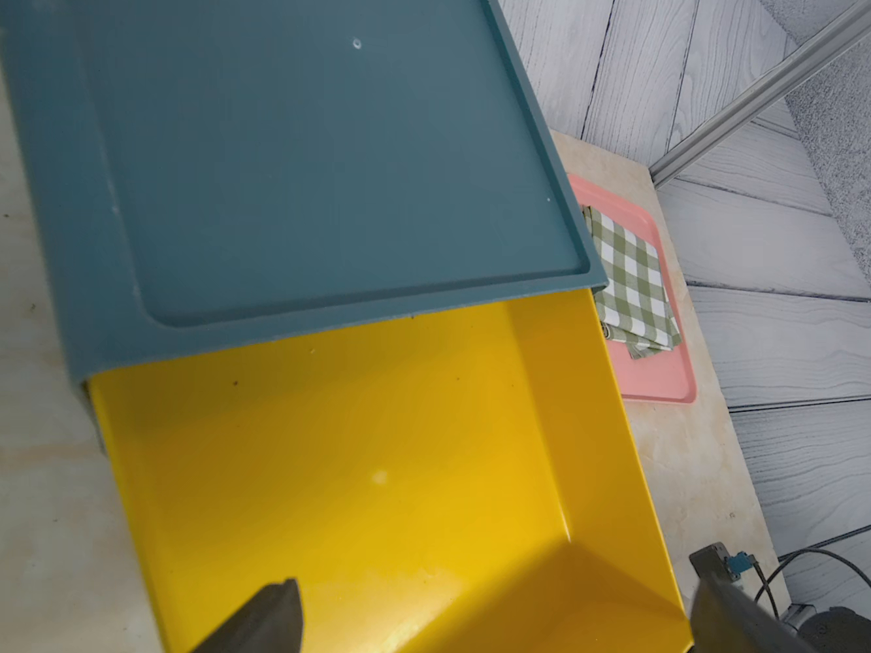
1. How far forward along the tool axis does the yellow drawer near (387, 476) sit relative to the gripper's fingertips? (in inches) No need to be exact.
3
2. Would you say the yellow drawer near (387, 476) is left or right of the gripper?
left
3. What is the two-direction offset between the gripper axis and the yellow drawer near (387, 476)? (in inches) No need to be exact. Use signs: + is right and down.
[-2, 2]
